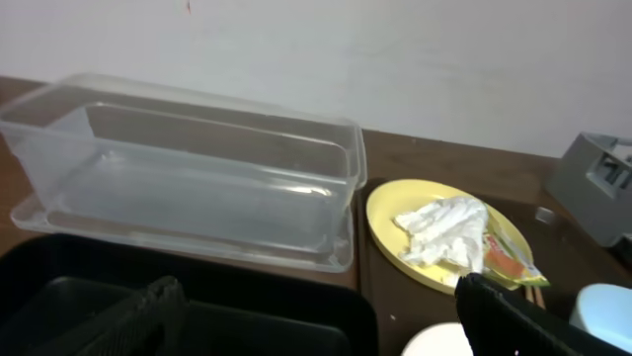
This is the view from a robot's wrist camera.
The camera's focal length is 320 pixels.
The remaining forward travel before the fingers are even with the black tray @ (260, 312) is 11.4 centimeters.
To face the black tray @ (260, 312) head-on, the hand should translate 4.7 centimeters left and 14.0 centimeters down.
